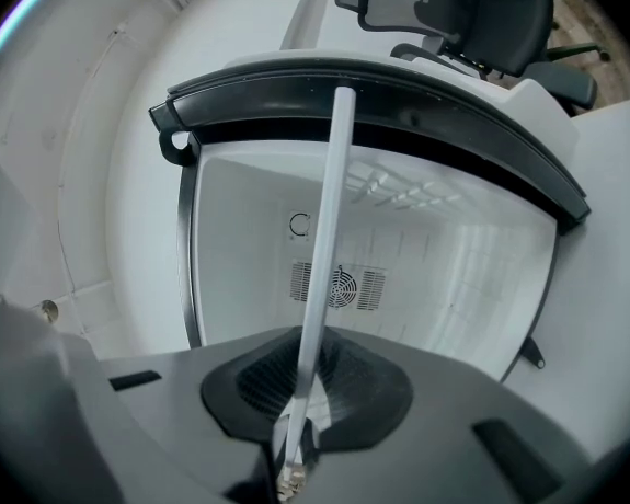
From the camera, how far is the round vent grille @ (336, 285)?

Approximately 13.4 inches

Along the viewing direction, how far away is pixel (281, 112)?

Approximately 3.3 inches

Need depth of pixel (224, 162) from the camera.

Approximately 5.1 inches

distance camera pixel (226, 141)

Approximately 4.5 inches

